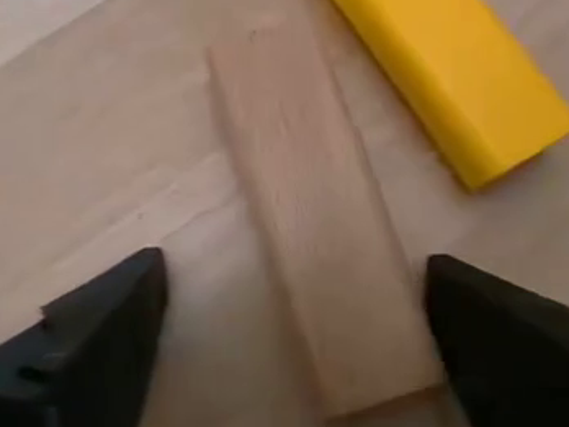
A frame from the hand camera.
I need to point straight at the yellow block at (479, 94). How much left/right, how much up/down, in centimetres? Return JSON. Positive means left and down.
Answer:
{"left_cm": -3.5, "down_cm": -3.8}
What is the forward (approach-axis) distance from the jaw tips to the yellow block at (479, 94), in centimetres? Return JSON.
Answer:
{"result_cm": 0.6}
